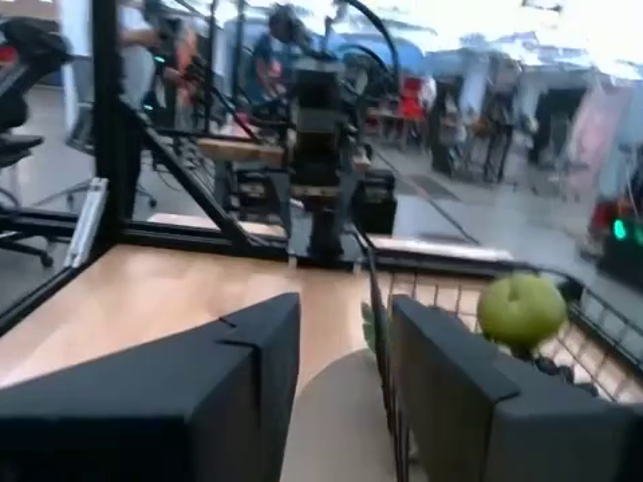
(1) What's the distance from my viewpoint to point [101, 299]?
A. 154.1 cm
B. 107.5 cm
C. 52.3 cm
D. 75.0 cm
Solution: C. 52.3 cm
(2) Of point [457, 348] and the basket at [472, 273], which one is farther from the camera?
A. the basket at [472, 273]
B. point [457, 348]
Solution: A. the basket at [472, 273]
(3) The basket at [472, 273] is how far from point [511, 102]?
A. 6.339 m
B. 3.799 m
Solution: B. 3.799 m
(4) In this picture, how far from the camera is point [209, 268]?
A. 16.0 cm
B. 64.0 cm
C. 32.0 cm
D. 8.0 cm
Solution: B. 64.0 cm
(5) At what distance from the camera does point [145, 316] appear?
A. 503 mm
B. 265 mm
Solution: A. 503 mm
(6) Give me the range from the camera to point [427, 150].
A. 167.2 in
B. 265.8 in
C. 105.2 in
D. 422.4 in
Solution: A. 167.2 in
